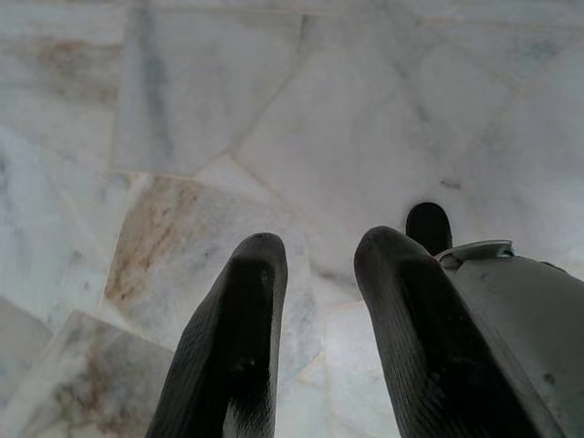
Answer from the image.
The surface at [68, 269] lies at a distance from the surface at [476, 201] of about 80.5 centimeters.
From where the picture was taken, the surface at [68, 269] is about 77.4 centimeters away.
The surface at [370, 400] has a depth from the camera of 67.9 centimeters.
